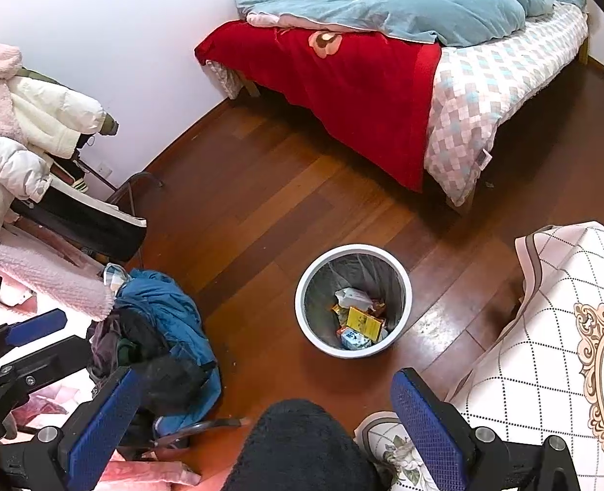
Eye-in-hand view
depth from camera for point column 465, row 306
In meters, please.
Approx. 0.738m.
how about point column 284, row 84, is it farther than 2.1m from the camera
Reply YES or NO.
NO.
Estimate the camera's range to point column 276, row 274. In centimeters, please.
Approx. 98.3cm.
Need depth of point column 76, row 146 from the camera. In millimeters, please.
Approx. 859mm.
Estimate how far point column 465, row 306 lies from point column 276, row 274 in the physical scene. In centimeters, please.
Approx. 59.9cm.
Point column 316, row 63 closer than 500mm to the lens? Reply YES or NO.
NO.
